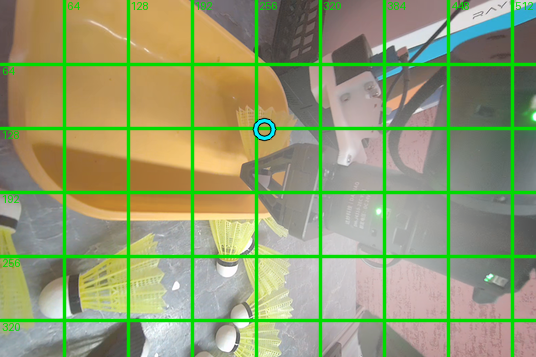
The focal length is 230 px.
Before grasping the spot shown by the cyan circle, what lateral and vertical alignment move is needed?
Right 1.3 centimeters and up 4.4 centimeters
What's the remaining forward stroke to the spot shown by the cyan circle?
17.7 centimeters
